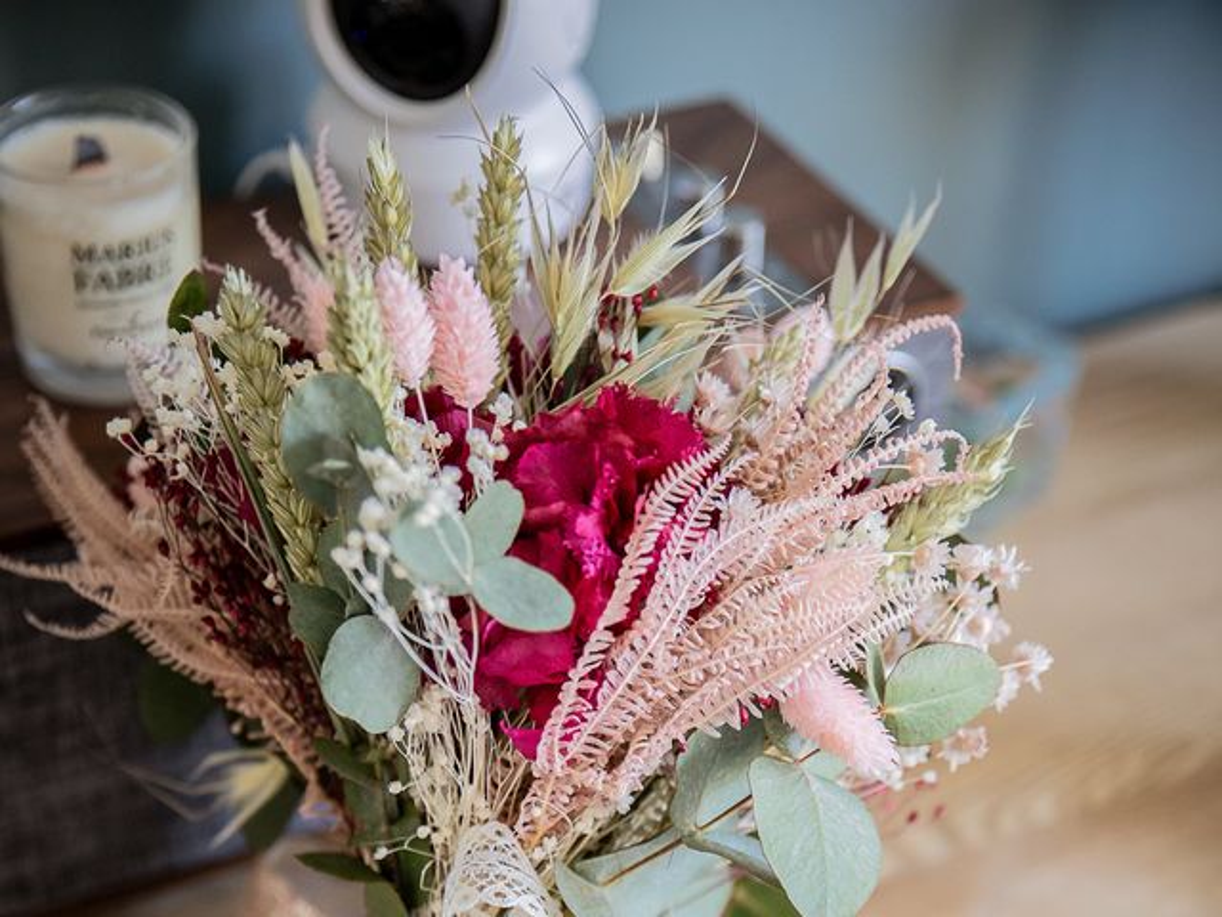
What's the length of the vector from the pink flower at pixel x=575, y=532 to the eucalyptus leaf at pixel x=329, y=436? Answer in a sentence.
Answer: A straight line from the pink flower at pixel x=575, y=532 to the eucalyptus leaf at pixel x=329, y=436 would be 61 mm long.
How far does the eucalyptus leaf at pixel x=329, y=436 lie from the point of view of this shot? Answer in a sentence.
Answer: Along the camera's viewing axis, the eucalyptus leaf at pixel x=329, y=436 is 556 mm out.
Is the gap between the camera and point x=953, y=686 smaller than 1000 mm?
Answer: yep
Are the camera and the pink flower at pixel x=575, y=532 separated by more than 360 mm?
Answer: yep
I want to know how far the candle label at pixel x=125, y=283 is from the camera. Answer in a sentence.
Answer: From where the picture was taken, the candle label at pixel x=125, y=283 is about 805 mm away.
